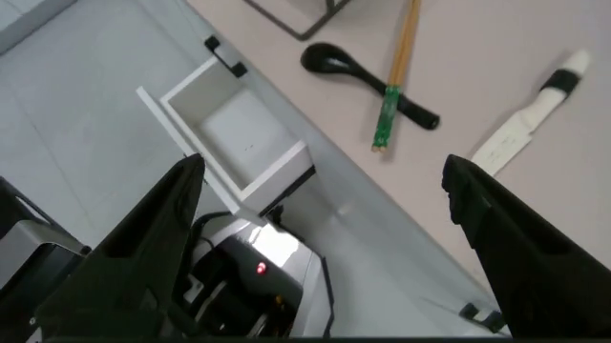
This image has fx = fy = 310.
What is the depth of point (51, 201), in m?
1.311
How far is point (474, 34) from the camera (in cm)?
33.5
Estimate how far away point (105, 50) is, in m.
1.436
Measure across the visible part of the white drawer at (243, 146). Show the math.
True span ≈ 34.4 cm
Endpoints: (187, 77), (281, 194)
Span in the image = √((281 − 187)² + (194 − 77)²) = 150 px
